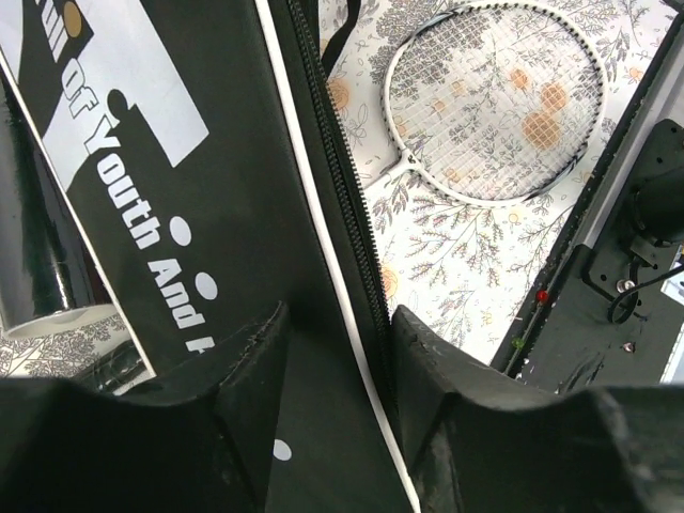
### gap between jaw tips and the black strap @ (336, 45)?
315 millimetres, roughly.

